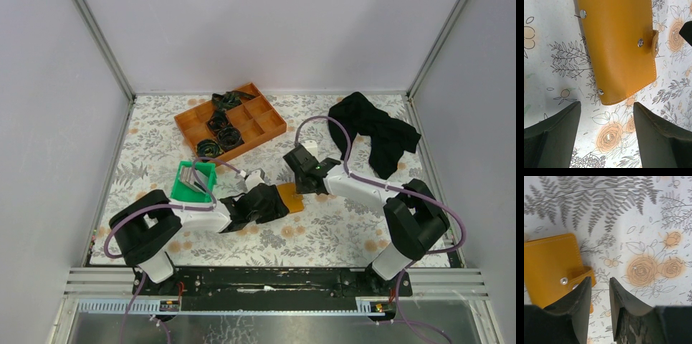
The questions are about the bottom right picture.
Measured from the fingertips, the stud at [564, 280] is 5 cm away.
